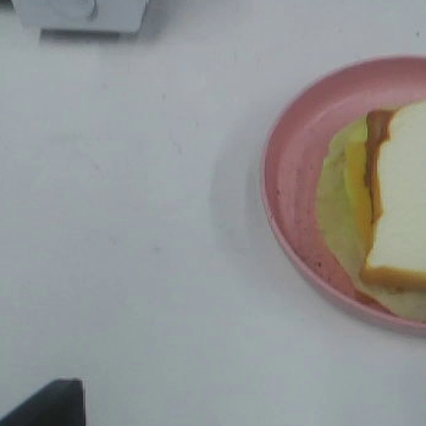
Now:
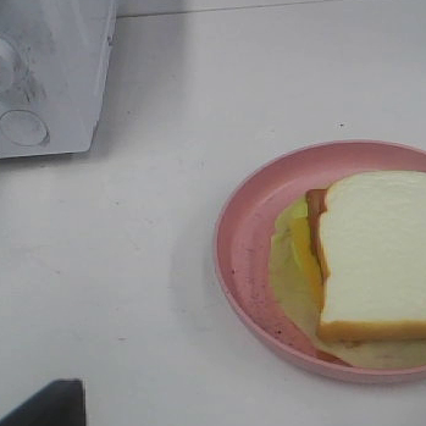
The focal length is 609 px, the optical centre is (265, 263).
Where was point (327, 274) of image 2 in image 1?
[380, 212]
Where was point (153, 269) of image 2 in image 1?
[194, 176]
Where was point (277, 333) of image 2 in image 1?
[316, 265]
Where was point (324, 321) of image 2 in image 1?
[369, 264]
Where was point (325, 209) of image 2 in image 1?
[387, 137]
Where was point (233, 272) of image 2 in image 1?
[278, 192]
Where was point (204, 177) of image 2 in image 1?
[259, 78]
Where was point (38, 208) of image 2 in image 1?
[80, 91]
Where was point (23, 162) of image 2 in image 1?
[67, 37]
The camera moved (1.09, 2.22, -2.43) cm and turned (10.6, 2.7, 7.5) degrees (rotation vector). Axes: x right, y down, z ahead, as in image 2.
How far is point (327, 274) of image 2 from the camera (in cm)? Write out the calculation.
Same point in image 1: (380, 212)
Lens distortion: small
Corrected for the turn = (380, 212) rotated by (-10.6, -2.7, -7.5) degrees = (350, 312)
Parallax in y = 312 - 274 = 38 px
Pixels from centre = 312 - 263 = 49 px
Depth = (focal length × move down - pixels from centre × move ahead) / parallax = (609 × 2.22 - 49 × (-2.43)) / 38 = (1351.98 - (-119.07)) / 38 = 1471.05 / 38 = 38.7 cm
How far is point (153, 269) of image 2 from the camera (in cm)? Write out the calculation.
Same point in image 1: (194, 176)
Lens distortion: small
Corrected for the turn = (194, 176) rotated by (-10.6, -2.7, -7.5) degrees = (162, 301)
Parallax in y = 301 - 269 = 32 px
Pixels from centre = 301 - 263 = 38 px
Depth = (focal length × move down - pixels from centre × move ahead) / parallax = (609 × 2.22 - 38 × (-2.43)) / 32 = (1351.98 - (-92.34)) / 32 = 1444.32 / 32 = 45.1 cm
